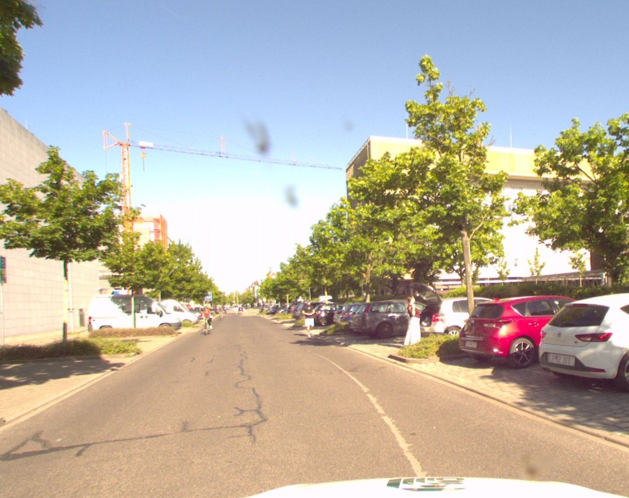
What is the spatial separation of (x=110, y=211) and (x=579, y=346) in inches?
659

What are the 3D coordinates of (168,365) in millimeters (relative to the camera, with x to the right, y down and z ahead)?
(-4081, 3401, 14856)

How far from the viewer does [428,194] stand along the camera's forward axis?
12.8 m

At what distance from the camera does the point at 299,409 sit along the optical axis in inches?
279

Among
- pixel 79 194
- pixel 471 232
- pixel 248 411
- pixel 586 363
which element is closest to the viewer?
pixel 586 363

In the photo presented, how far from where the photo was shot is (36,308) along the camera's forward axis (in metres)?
42.1

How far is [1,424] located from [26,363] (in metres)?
10.5

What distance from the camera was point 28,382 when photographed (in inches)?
520

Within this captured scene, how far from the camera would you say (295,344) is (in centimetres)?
1908

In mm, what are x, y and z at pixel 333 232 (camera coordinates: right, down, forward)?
(1169, -793, 24434)

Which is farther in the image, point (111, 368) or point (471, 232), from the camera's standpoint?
point (111, 368)

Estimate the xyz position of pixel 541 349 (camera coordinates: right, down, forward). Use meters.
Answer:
(3.83, 1.66, 7.29)

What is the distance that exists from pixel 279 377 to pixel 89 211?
11.3 m

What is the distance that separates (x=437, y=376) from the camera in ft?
29.9

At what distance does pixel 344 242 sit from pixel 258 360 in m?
12.3

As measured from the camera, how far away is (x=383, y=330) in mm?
18447

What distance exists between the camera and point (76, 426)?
7.38 metres

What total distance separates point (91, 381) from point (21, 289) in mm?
30866

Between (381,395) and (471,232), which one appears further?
(471,232)

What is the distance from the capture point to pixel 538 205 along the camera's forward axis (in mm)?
19639

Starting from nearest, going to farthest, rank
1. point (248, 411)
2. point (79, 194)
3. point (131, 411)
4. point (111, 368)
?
point (248, 411) < point (131, 411) < point (111, 368) < point (79, 194)

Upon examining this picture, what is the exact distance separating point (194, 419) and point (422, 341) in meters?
6.86

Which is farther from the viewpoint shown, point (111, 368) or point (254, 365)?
point (111, 368)
